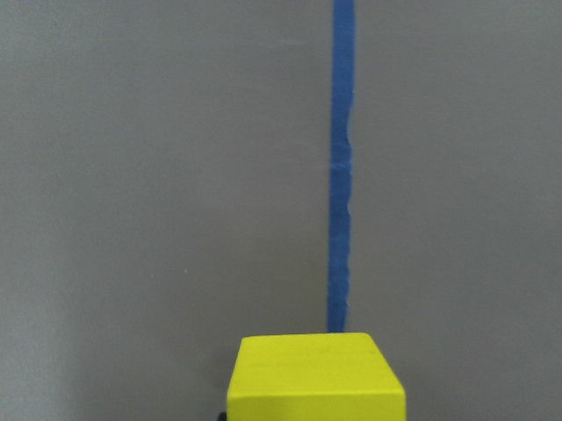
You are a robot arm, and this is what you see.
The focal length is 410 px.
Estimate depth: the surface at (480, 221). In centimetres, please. 18.5 centimetres.
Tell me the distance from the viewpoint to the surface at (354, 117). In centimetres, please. 18.8 centimetres.
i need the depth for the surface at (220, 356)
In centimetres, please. 20.2 centimetres.
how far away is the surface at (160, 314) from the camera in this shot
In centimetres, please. 20.4 centimetres.
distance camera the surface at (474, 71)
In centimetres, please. 18.1 centimetres.
